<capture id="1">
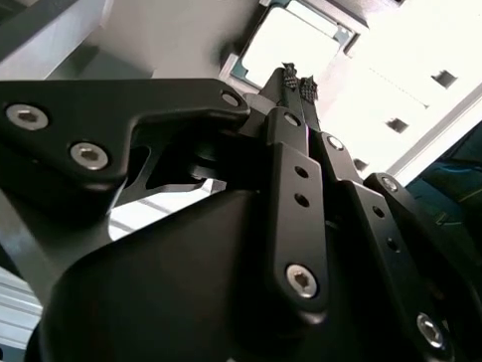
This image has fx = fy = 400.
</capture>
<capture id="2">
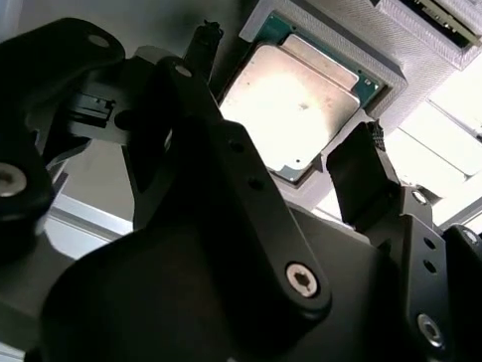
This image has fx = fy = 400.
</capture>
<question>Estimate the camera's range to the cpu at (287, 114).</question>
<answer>Along the camera's viewing axis, the cpu at (287, 114) is 14.5 centimeters out.</answer>
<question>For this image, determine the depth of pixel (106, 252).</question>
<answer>In camera coordinates, pixel (106, 252) has a depth of 6.8 centimeters.</answer>
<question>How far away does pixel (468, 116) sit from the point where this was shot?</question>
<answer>The z-distance from the camera to pixel (468, 116) is 16.3 centimeters.</answer>
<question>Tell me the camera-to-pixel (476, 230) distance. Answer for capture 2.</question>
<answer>Pixel (476, 230) lies at roughly 19.8 centimeters from the camera.</answer>
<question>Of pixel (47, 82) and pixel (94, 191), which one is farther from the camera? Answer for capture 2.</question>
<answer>Of the pair pixel (94, 191) and pixel (47, 82), the one farther out is pixel (94, 191).</answer>
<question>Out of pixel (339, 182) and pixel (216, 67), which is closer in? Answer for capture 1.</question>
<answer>Of pixel (339, 182) and pixel (216, 67), nearest the camera position is pixel (339, 182).</answer>
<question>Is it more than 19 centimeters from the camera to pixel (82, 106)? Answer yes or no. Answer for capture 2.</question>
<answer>No</answer>
